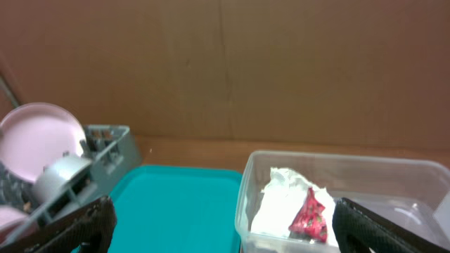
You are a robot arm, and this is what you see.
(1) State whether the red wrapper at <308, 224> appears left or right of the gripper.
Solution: right
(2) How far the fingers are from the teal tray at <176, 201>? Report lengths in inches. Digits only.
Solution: 16.7
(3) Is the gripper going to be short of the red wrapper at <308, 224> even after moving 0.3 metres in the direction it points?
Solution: no
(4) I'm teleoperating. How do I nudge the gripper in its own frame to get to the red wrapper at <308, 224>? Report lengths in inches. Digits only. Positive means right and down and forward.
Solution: (5.2, 8.5, 7.3)
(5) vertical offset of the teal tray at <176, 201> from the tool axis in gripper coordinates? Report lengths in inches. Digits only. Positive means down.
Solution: 10.9
